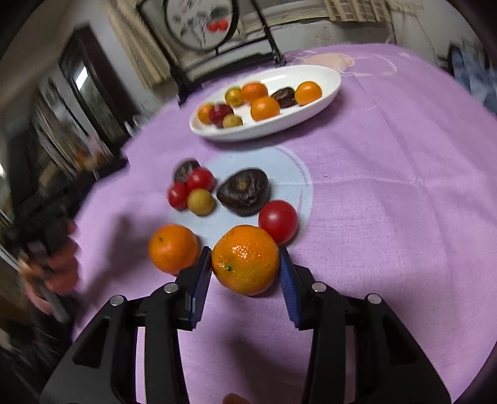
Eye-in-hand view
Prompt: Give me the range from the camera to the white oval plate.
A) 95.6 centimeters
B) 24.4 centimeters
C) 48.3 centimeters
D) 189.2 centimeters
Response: B

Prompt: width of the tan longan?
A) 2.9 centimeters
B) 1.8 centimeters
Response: A

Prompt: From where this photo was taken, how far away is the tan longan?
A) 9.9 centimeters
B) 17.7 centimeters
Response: B

